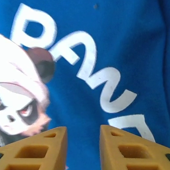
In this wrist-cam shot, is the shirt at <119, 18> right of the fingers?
yes
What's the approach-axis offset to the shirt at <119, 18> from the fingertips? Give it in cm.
Something like 3.3cm.
